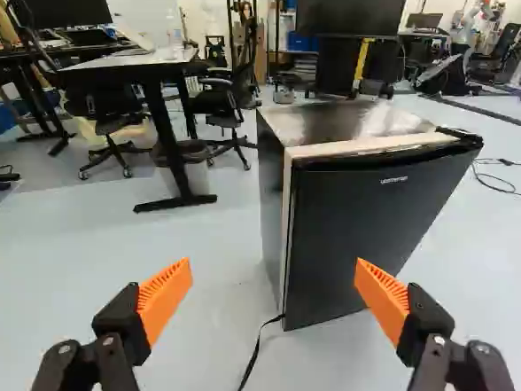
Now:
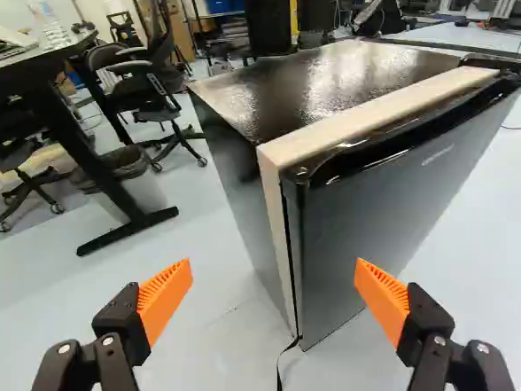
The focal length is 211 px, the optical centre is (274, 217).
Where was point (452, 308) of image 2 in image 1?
hidden
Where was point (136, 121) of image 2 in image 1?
[206, 122]
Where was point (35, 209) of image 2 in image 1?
[111, 169]
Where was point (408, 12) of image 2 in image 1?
[476, 79]
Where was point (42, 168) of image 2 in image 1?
[125, 141]
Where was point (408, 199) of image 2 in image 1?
[378, 207]
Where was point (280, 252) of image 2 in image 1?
[286, 220]
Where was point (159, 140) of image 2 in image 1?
[218, 142]
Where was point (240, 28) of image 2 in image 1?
[310, 66]
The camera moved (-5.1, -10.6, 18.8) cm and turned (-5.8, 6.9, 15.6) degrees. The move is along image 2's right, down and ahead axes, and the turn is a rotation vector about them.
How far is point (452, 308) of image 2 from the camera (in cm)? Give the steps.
Same point in image 1: hidden, so can't triangulate
Depth by eye ≈ 81.5 cm
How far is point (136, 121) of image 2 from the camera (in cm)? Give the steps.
Same point in image 1: (206, 122)
Lens distortion: small
Corrected for the turn = (206, 122) rotated by (5.8, -6.9, -15.6) degrees = (143, 117)
Shift in x = 143 - 136 = 7 px, too small to triangulate
Depth by eye ≈ 136.4 cm
